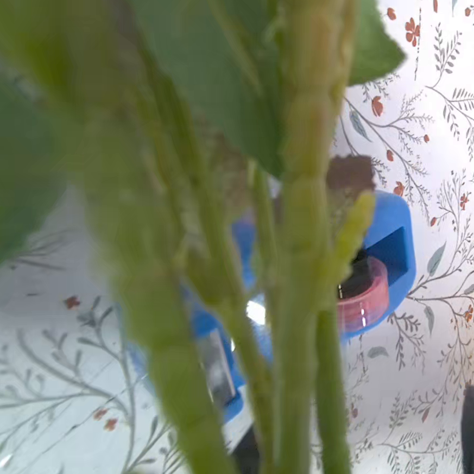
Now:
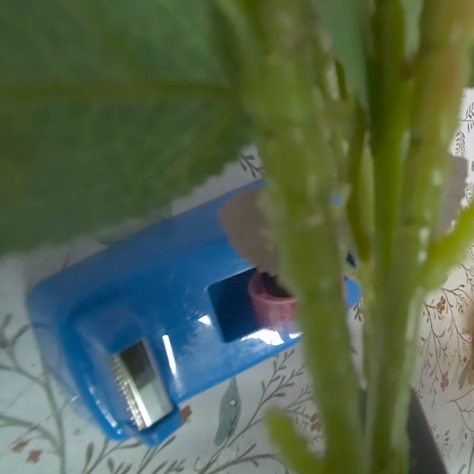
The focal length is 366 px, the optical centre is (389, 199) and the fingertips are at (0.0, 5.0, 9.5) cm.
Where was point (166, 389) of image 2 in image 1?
[230, 373]
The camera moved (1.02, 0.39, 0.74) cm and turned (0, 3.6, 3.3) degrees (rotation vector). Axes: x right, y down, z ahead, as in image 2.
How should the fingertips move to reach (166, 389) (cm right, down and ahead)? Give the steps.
Same point in image 1: (230, 373)
Lens distortion: small
Corrected for the turn = (230, 373) rotated by (0, -3.6, -3.3) degrees = (213, 388)
Disparity in x = 213 - 166 = 47 px
Pixels from centre = 213 - 389 = -176 px
Depth = (focal length · move right - pixels from centre · move ahead) / disparity = (366 · 1.02 - (-176) · 0.74) / 47 = (373.32 - (-130.24)) / 47 = 503.56 / 47 = 10.7 cm
Right of the camera ≈ -6.5 cm
Down from the camera ≈ 5.2 cm
Offset = (right, down, depth) - fingertips = (-6.5, 5.2, 10.7) - (0.0, 5.0, 9.5) = (-6.5, 0.2, 1.2) cm
Would closing now pinch that exact spot? no
